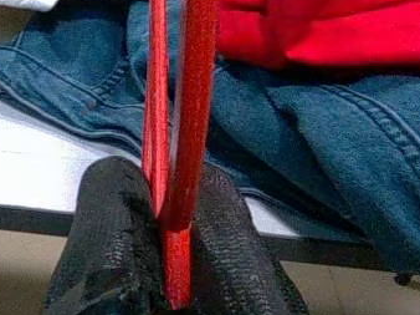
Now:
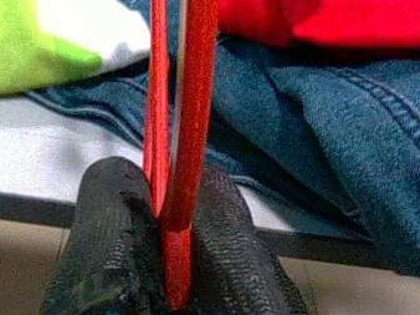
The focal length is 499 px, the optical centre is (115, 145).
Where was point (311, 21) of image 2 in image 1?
[302, 44]
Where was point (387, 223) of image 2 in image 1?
[378, 221]
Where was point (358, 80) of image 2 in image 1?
[346, 94]
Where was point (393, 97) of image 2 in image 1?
[378, 108]
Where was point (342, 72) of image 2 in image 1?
[333, 89]
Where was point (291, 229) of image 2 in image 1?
[295, 234]
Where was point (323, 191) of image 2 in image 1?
[321, 196]
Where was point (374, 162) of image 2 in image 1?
[362, 166]
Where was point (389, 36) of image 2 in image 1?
[374, 55]
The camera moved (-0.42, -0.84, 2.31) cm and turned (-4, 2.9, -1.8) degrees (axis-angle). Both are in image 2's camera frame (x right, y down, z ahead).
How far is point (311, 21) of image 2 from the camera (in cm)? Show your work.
Same point in image 1: (302, 44)
Lens distortion: small
Corrected for the turn = (302, 44) rotated by (4, -2.9, 1.8) degrees = (280, 15)
Parallax in x = 280 - 311 = -31 px
Pixels from centre = 280 - 115 = 165 px
Depth = (focal length * move right - pixels from centre * move ahead) / parallax = (499 * (-0.42) - 165 * 2.31) / (-31) = (-209.58 - 381.15) / (-31) = -590.73 / (-31) = 19.1 cm
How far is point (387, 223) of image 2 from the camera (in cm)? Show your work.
Same point in image 1: (378, 221)
Lens distortion: small
Corrected for the turn = (378, 221) rotated by (4, -2.9, 1.8) degrees = (343, 192)
Parallax in x = 343 - 387 = -44 px
Pixels from centre = 343 - 115 = 228 px
Depth = (focal length * move right - pixels from centre * move ahead) / parallax = (499 * (-0.42) - 228 * 2.31) / (-44) = (-209.58 - 526.68) / (-44) = -736.26 / (-44) = 16.7 cm
